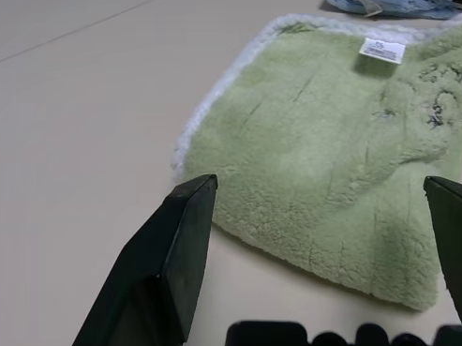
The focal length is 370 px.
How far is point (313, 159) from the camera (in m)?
0.173
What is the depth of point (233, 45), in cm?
36.1
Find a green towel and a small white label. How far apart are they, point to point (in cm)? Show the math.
Green towel: pixel (321, 136), depth ≈ 18.2 cm
Small white label: pixel (382, 50), depth ≈ 21.9 cm
Gap in the image plane ≈ 6.6 cm
Depth gap = 21.9 − 18.2 = 3.7 cm
Straight-line distance = √(gap in the image plane² + depth gap²) = √(6.6² + 3.7²) = 7.6 cm
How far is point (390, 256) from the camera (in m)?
0.158
